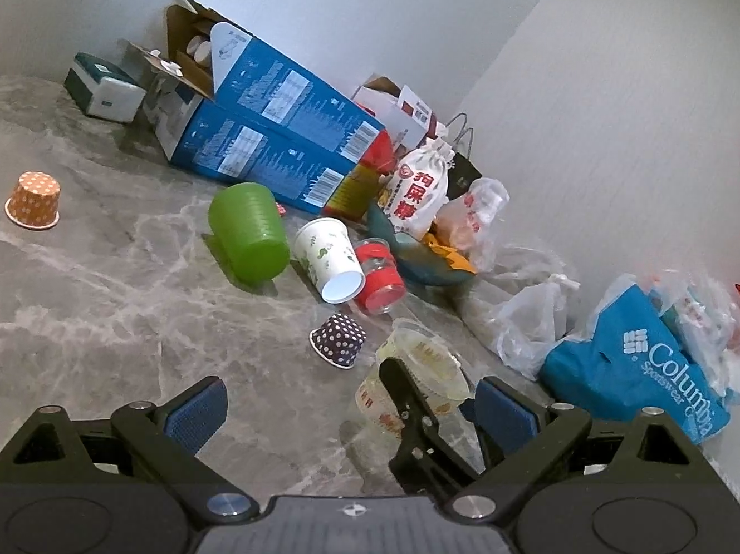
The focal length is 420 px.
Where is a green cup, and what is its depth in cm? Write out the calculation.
Location: (243, 217)
Edge pixels: (220, 242), (282, 222)
Span in pixels = √((282 - 220)² + (242 - 222)²) = 65 px
Real span ≈ 6.2 cm
Depth = focal length × real span / span in pixels = 420 × 6.2 / 65 = 40.1 cm
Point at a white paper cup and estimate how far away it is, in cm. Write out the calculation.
Location: (323, 250)
Edge pixels: (309, 223), (355, 296)
Span in pixels = √((355 - 309)² + (296 - 223)²) = 86 px
Real span ≈ 9.8 cm
Depth = focal length × real span / span in pixels = 420 × 9.8 / 86 = 47.9 cm
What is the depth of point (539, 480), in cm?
6.5
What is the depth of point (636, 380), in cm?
59.5
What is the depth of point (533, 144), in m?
1.057
